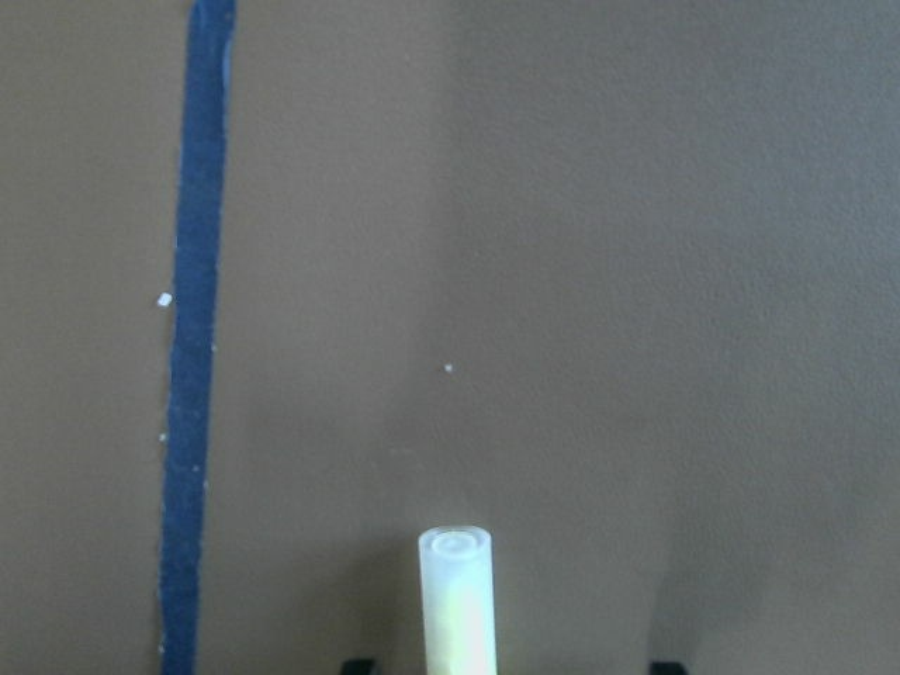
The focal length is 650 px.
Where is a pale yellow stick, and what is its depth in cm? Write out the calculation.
Position in the image: (459, 598)
Edges: (423, 602), (493, 599)
Size in the image = sqrt((493 - 423)^2 + (602 - 599)^2) = 70 px
Physical size: about 1.6 cm
Depth = focal length * physical size / size in the image = 650 * 1.6 / 70 = 14.9 cm
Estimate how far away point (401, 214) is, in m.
0.139
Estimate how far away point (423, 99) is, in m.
0.135
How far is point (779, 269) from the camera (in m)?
0.137
